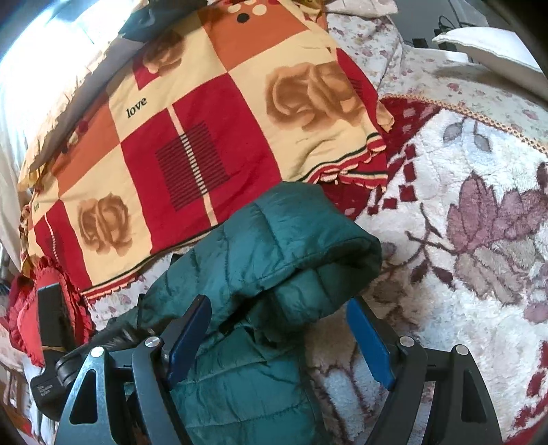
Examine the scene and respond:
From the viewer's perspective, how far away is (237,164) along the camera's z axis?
332mm

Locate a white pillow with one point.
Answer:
(486, 45)

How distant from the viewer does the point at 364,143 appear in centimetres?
28.0

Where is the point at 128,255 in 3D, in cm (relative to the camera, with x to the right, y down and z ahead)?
(-30.9, 2.5, 36.7)

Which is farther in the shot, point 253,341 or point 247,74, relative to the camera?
point 247,74

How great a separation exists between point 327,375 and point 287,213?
0.137 meters

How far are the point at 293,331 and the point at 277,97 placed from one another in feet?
1.141

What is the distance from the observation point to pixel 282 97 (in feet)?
0.976

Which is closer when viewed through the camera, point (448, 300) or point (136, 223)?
point (448, 300)

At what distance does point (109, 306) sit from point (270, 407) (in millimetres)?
516

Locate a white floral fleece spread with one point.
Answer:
(480, 223)

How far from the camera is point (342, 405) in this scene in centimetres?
12.0

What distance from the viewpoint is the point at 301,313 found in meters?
0.151

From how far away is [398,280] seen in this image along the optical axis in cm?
17.2

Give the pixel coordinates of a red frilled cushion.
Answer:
[24, 308]

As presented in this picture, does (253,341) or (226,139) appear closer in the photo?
(253,341)

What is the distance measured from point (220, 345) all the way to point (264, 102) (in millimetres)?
363

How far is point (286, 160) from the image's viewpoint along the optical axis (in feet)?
1.048

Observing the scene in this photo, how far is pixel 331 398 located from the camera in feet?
0.420

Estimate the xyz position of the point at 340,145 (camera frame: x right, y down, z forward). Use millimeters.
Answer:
(103, -156, 303)
